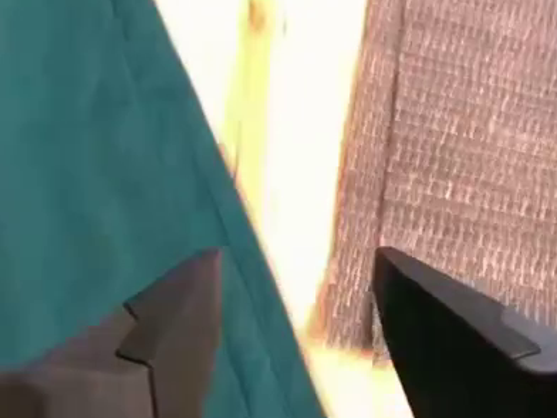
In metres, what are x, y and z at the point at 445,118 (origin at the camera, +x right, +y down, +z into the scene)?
(0.091, -0.049, 0.250)

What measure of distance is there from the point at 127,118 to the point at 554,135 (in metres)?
0.231

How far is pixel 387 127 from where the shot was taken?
9.60 inches

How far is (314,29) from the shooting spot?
9.97 inches

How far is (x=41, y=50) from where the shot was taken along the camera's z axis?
224mm

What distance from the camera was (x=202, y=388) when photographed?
8.7cm

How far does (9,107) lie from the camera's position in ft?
0.702

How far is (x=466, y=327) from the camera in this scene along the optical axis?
68mm

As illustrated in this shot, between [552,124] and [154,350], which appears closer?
[154,350]

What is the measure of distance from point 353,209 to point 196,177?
0.078 m

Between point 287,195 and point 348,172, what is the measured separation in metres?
0.034

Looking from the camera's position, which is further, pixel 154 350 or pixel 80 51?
pixel 80 51

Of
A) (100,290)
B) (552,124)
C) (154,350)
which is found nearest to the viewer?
(154,350)

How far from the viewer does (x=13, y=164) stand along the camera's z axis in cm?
20.7

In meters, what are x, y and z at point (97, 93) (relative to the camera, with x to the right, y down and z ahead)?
(-0.090, -0.057, 0.223)

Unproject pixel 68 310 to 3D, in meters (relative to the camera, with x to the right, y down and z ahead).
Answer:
(-0.090, 0.044, 0.196)

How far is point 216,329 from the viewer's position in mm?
99

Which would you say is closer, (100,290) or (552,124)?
(100,290)

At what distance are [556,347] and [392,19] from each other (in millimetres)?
239

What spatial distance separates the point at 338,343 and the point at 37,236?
0.469ft

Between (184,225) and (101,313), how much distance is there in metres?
0.052

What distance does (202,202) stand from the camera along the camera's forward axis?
21.6cm

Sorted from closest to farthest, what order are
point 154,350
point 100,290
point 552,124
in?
1. point 154,350
2. point 100,290
3. point 552,124
